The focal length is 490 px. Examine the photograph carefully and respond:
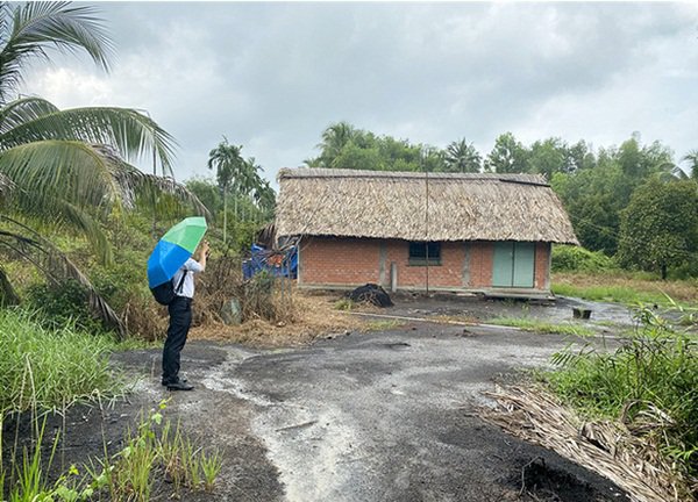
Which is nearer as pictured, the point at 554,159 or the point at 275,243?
the point at 275,243

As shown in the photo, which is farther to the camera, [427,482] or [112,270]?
[112,270]

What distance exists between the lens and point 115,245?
13.5 metres

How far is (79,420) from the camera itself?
3814 millimetres

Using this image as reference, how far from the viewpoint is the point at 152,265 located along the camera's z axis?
4457mm

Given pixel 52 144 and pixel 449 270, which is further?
pixel 449 270

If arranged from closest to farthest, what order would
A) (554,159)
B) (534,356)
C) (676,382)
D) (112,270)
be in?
(676,382) → (534,356) → (112,270) → (554,159)

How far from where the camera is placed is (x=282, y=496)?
3029 mm

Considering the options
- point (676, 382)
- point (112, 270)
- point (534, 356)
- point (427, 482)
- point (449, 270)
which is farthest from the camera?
point (449, 270)

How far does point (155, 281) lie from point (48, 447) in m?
1.56

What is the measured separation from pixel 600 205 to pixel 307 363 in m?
30.3

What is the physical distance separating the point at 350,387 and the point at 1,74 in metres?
5.99

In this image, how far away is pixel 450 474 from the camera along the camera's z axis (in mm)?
3363

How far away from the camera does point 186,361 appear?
20.3ft

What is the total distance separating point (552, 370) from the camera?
639cm

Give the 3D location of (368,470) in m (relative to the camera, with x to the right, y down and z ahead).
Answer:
(0.13, 1.52, 3.40)

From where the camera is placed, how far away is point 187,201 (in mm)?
6953

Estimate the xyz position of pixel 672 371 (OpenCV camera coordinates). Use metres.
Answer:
(2.70, 1.00, 4.08)

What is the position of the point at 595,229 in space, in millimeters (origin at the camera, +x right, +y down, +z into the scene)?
(15821, -1384, 31484)

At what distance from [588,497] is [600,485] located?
21 cm

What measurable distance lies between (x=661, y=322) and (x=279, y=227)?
1334 centimetres

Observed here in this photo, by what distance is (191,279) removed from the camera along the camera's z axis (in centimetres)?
481

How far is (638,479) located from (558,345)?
558cm
